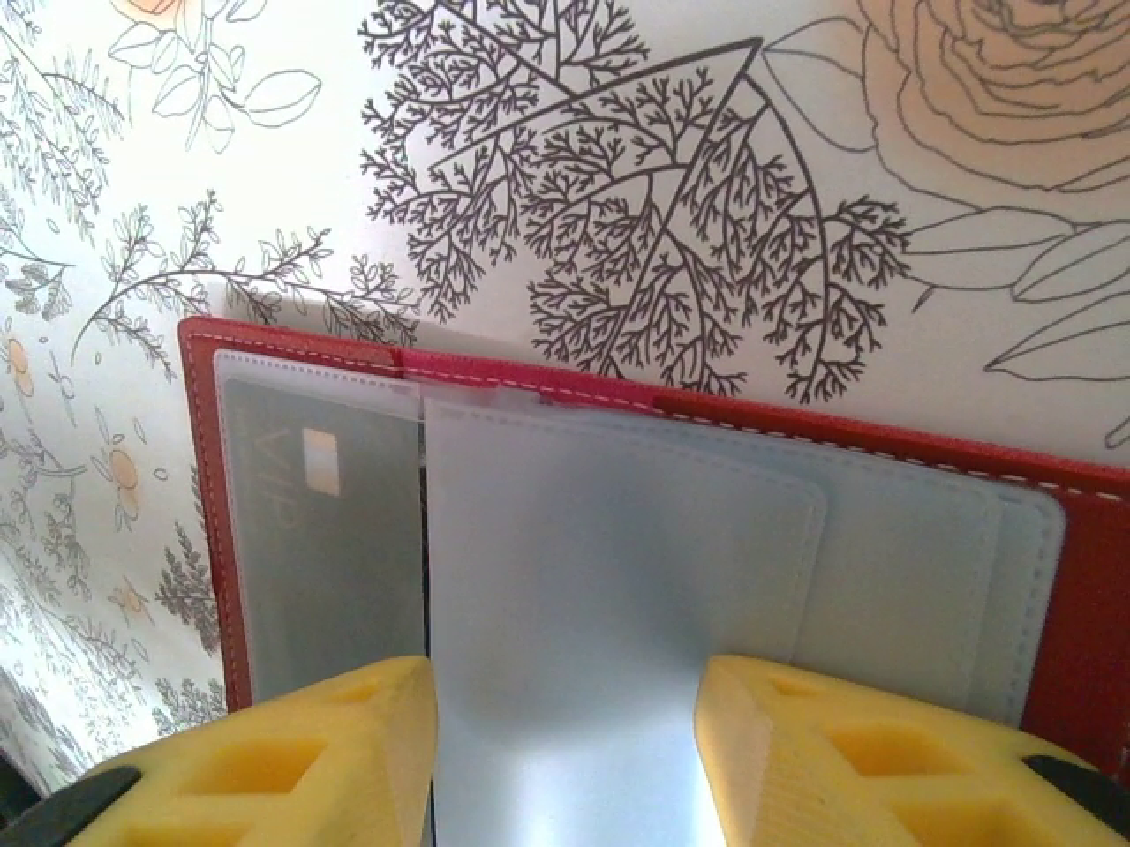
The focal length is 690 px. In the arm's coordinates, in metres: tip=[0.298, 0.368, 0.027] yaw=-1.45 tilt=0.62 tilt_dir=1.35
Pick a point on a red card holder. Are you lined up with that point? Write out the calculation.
Red card holder: pixel (1077, 706)
Where the gripper would land, going straight down: (603, 662)
Offset right in the image ≈ 0.054 m
Offset up in the image ≈ 0.013 m (measured parallel to the ground, though from here the point appears below the landing spot)
Image right, in the arm's axes = (cos(yaw), sin(yaw)) = (cos(-1.45), sin(-1.45)) = (0.121, -0.993)
Image up, in the arm's axes = (-sin(yaw), cos(yaw)) = (0.993, 0.121)
Move = offset right · image right + offset up · image up = 0.054 · (0.121, -0.993) + 0.013 · (0.993, 0.121) = (0.019, -0.052) m
New position = tip + move = (0.298, 0.368) + (0.019, -0.052) = (0.317, 0.316) m
Length of the move = √(0.019² + (-0.052)²) = 0.055 m
Lined up (within 0.02 m)? 0.055 ≥ 0.02, so no
